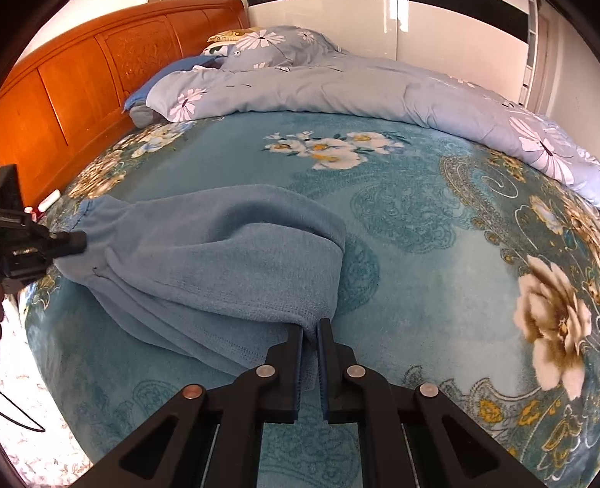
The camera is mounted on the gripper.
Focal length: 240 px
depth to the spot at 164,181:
346 mm
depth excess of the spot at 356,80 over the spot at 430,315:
314 mm
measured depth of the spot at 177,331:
148 mm
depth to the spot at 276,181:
300 mm
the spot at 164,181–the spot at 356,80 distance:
487 mm
